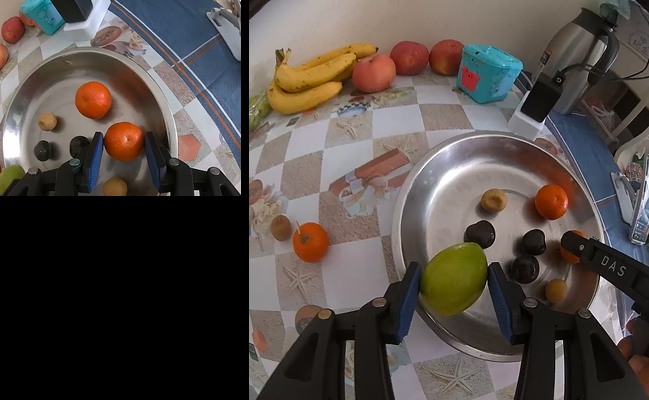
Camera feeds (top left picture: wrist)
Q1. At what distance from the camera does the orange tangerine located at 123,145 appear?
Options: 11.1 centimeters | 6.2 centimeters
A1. 11.1 centimeters

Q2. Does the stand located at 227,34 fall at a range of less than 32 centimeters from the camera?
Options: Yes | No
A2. Yes

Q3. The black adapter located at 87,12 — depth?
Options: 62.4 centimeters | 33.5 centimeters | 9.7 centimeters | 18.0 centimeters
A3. 18.0 centimeters

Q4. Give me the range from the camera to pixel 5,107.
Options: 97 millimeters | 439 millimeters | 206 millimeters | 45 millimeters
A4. 206 millimeters

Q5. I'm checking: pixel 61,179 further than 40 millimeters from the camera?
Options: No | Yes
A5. Yes

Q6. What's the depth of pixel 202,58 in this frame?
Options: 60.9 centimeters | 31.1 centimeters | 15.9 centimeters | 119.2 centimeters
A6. 15.9 centimeters

